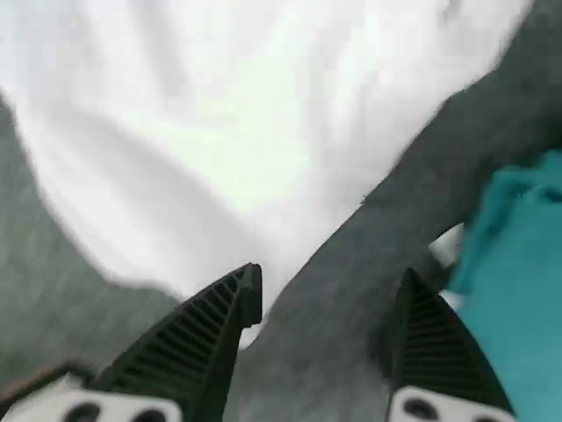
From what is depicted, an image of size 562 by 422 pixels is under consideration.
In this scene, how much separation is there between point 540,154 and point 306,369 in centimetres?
16.1

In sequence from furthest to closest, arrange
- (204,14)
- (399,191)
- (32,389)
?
(32,389)
(399,191)
(204,14)

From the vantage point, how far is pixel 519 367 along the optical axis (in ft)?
0.529

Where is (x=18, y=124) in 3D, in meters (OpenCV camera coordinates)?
(-0.117, -0.037, 0.170)

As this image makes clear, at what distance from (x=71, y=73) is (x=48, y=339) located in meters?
0.144

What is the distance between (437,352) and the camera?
89 millimetres

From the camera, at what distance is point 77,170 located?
7.03 inches

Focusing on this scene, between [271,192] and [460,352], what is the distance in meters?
0.113

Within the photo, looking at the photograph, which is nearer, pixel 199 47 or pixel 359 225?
pixel 199 47

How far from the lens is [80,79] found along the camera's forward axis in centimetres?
16.3

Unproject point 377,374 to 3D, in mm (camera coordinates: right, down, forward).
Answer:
(50, 93, 227)

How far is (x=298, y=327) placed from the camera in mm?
214

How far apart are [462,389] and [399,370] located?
12 mm

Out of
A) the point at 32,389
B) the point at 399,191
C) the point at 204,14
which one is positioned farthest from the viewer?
the point at 32,389

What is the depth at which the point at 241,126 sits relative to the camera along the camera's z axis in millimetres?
170

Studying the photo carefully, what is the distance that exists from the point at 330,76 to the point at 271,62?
2.4 cm

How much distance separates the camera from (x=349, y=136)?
17.2 centimetres

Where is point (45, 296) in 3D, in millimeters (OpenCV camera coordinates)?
(-126, 44, 206)

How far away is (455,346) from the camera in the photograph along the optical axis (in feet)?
0.295

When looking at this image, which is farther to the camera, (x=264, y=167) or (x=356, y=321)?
(x=356, y=321)

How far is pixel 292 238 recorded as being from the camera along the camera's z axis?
7.59 inches

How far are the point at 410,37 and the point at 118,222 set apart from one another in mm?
152

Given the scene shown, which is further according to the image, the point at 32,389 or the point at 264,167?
the point at 32,389
